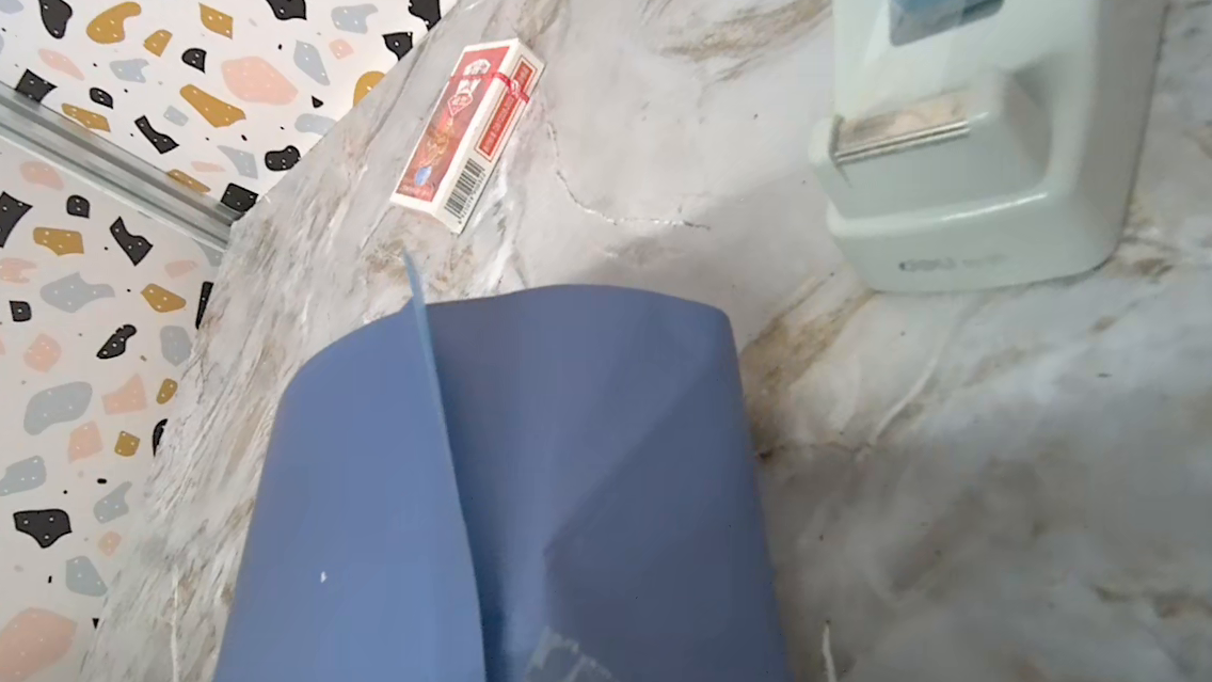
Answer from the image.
What is the maximum extent of the small red card pack at (489,89), in metres? -> 0.089 m.
From where this photo was taken, how far away is the small red card pack at (489,89), in metres? -> 0.344 m.
